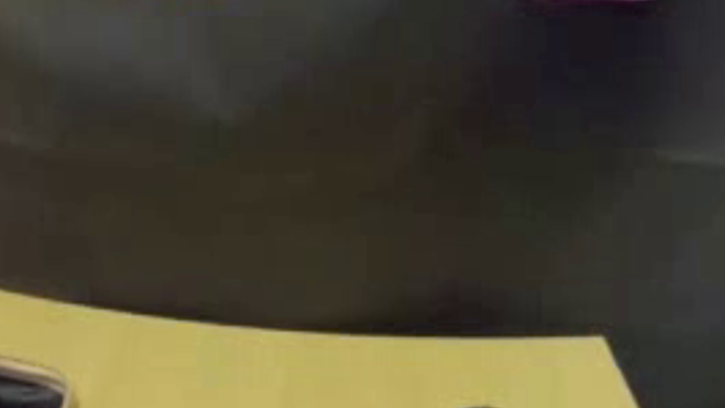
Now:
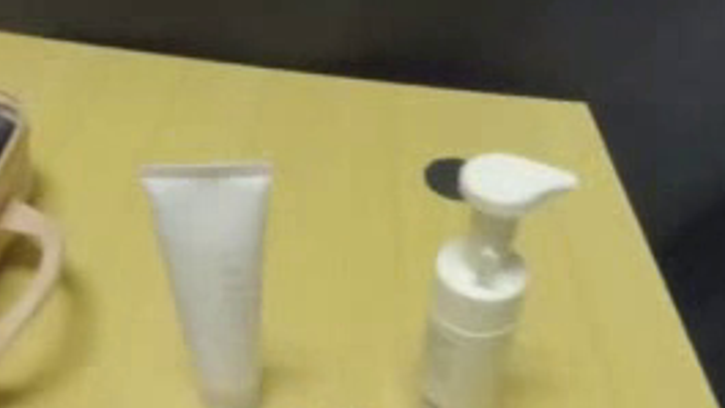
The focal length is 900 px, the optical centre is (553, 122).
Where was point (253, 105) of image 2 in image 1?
[285, 367]
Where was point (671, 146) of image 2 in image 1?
[685, 369]
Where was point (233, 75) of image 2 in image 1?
[264, 338]
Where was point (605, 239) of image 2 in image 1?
out of view
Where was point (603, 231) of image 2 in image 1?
out of view
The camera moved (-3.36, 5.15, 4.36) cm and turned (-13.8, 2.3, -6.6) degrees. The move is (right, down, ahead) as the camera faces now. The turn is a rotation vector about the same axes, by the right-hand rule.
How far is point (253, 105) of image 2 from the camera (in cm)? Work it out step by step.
Same point in image 1: (285, 367)
Lens distortion: too large to triangulate
Estimated depth ~ 75.2 cm
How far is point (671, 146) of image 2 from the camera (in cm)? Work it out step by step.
Same point in image 1: (685, 369)
Lens distortion: too large to triangulate
Estimated depth ~ 93.9 cm
